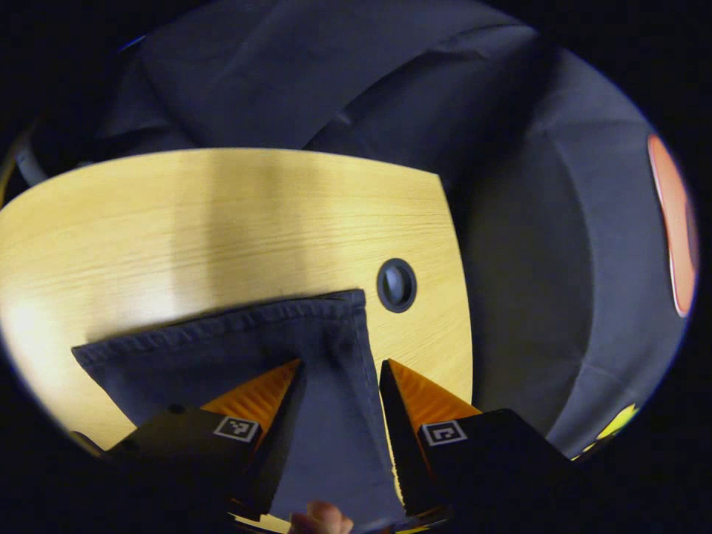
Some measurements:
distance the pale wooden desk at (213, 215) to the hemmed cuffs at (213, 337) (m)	0.086
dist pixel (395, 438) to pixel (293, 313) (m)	0.106
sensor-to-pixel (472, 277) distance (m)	0.324
